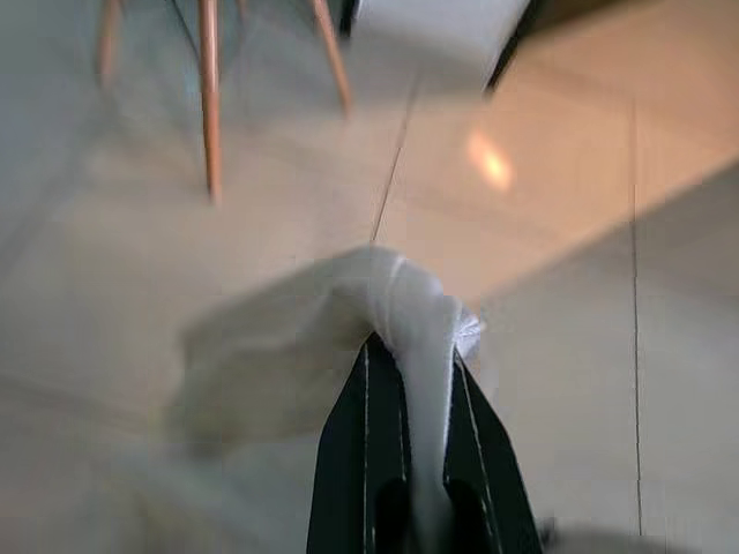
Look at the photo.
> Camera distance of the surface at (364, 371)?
7.8 cm
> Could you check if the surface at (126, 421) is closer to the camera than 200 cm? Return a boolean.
true
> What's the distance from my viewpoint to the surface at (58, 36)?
93.4 cm
